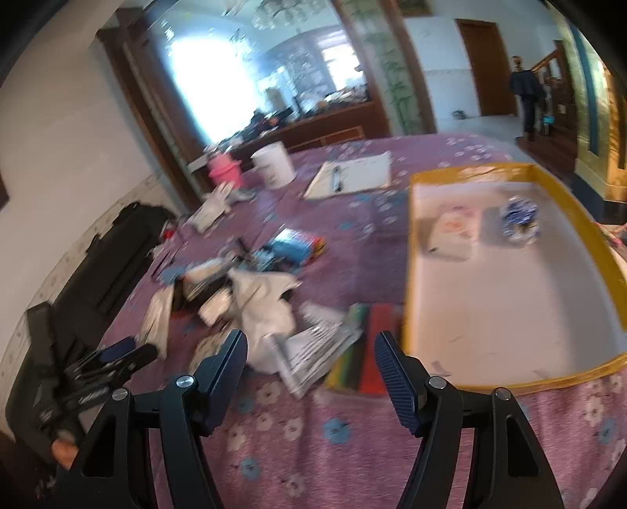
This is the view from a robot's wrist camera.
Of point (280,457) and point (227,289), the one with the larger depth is point (227,289).
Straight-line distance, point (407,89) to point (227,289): 135.5 cm.
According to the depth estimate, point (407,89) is 94.0 cm from the camera.
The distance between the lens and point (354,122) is 102.7 cm.
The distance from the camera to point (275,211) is 48.8 cm.
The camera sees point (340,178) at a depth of 49.8 cm.
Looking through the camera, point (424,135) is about 55.5 cm away.
